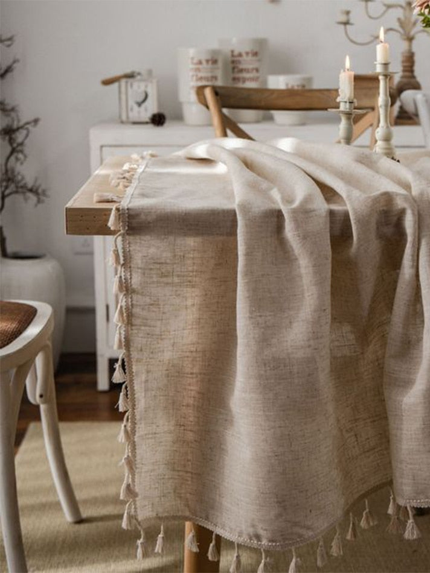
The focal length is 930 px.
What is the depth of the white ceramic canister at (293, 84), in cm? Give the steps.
Endpoints: (289, 74), (289, 126)
Physical size: about 17.2 cm
Size in pixels = 126 - 74 = 52 px
Distance from the camera = focal length * physical size / size in pixels = 930 * 17.2 / 52 = 307.6 cm
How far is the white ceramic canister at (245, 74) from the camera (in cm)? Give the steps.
Endpoints: (242, 37), (242, 123)
Physical size: about 29.2 cm
Size in pixels = 123 - 37 = 86 px
Distance from the camera = focal length * physical size / size in pixels = 930 * 29.2 / 86 = 315.8 cm
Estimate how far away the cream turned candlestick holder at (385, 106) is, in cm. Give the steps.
Endpoints: (382, 64), (390, 159)
Physical size: about 18.2 cm
Size in pixels = sqrt((390 - 382)^2 + (159 - 64)^2) = 95 px
Distance from the camera = focal length * physical size / size in pixels = 930 * 18.2 / 95 = 178.2 cm
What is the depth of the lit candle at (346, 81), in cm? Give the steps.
Endpoints: (348, 55), (346, 101)
Physical size: about 8.7 cm
Size in pixels = sqrt((348 - 346)^2 + (101 - 55)^2) = 46 px
Distance from the camera = focal length * physical size / size in pixels = 930 * 8.7 / 46 = 175.9 cm
